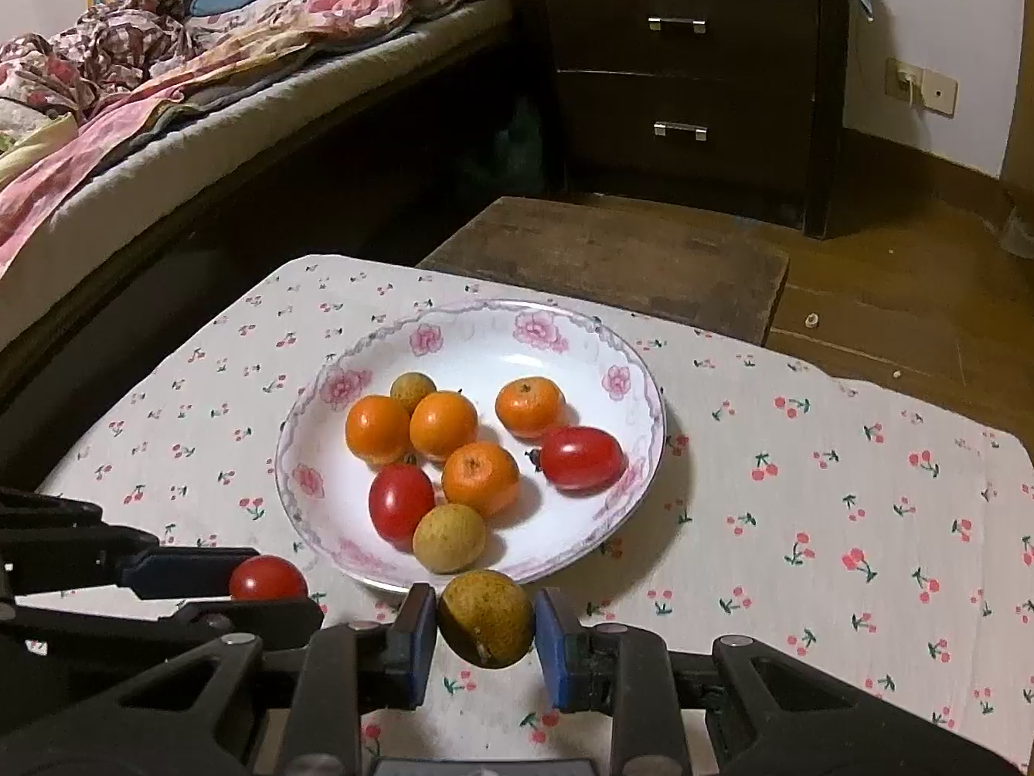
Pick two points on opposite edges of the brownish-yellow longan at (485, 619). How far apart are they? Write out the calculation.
Real size: about 2.5 cm
Endpoints: (485, 570), (485, 668)
Size in pixels = 668 - 570 = 98 px
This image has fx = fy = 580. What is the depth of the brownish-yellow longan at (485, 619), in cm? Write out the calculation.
Depth = focal length * real size / size in pixels = 580 * 2.5 / 98 = 14.8 cm
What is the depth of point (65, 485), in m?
0.338
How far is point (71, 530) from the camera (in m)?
0.154
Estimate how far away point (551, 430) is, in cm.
28.5
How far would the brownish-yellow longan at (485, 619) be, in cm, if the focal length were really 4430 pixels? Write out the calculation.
Depth = focal length * real size / size in pixels = 4430 * 2.5 / 98 = 113.0 cm
